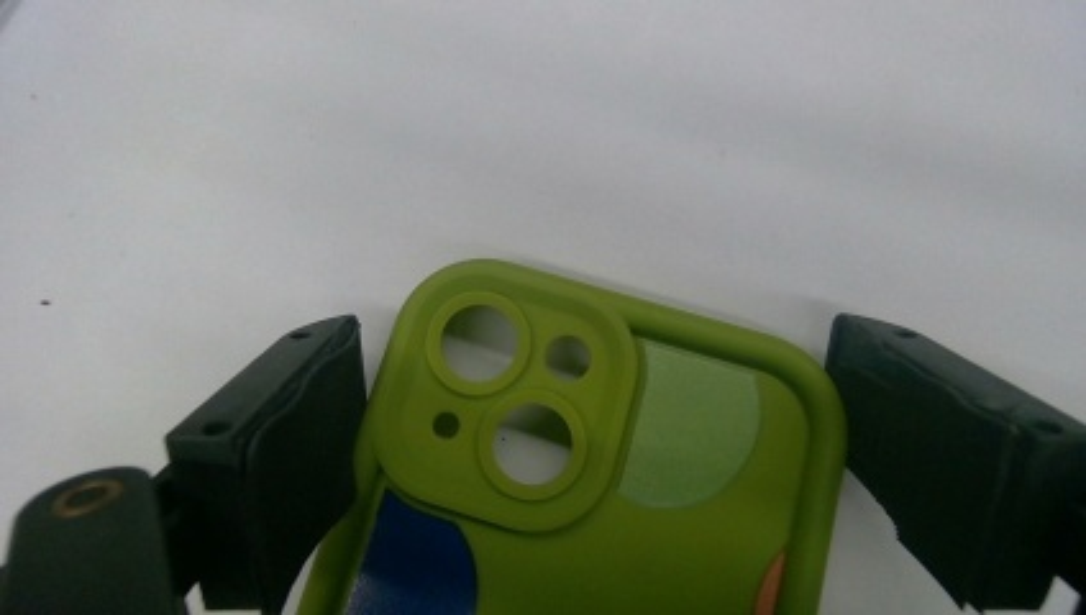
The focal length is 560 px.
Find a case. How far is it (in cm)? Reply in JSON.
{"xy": [715, 434], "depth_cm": 8.0}
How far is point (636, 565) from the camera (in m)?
0.078
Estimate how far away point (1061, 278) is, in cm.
10.4
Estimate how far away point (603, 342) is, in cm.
8.2
